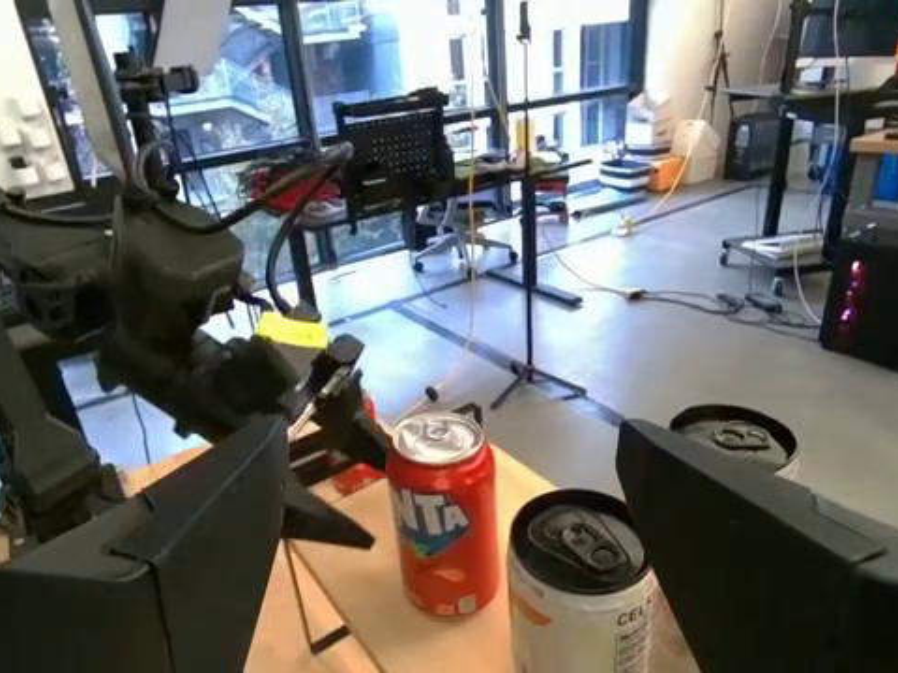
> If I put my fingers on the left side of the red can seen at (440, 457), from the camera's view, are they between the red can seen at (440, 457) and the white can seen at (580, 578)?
no
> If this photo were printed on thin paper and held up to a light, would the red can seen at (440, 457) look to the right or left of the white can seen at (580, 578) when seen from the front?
left
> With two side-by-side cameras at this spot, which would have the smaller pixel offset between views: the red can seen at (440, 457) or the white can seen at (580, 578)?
the red can
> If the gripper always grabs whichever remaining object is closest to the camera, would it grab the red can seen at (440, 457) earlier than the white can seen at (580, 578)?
no
